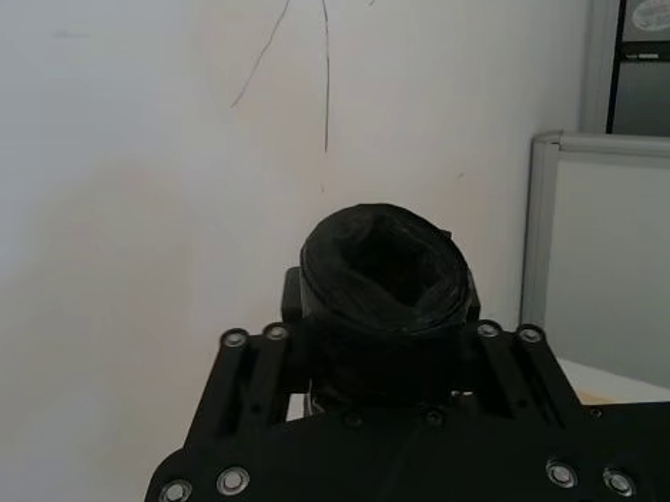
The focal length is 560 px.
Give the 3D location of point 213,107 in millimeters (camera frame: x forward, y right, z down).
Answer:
(254, -55, -65)

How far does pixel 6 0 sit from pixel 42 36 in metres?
0.014

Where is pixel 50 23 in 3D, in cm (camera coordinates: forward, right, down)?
(18.7, -9.4, -7.5)

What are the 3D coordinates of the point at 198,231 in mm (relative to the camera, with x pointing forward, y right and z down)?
(270, -64, -9)

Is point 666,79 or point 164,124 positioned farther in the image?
point 666,79

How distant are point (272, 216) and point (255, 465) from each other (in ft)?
0.672

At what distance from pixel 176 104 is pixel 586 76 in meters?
0.925

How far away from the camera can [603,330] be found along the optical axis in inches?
30.48

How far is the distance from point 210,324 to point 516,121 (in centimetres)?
50.1

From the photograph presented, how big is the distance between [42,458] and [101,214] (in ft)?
0.338

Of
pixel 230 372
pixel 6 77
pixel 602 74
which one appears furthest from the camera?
pixel 602 74

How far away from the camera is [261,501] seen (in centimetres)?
11.2

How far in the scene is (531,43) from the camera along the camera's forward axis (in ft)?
2.116

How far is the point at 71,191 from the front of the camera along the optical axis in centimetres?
21.1

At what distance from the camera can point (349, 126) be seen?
0.351 metres

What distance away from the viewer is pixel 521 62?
62.5 cm

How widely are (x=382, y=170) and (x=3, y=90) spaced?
0.261m

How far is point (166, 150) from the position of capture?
0.784 ft

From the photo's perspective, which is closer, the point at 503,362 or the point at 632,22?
the point at 503,362

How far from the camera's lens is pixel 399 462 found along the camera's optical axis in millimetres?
120

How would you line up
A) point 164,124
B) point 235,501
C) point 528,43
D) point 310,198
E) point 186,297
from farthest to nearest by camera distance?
point 528,43
point 310,198
point 186,297
point 164,124
point 235,501

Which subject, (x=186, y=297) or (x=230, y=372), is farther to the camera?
(x=186, y=297)

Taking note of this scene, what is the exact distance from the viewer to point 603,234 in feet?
2.405
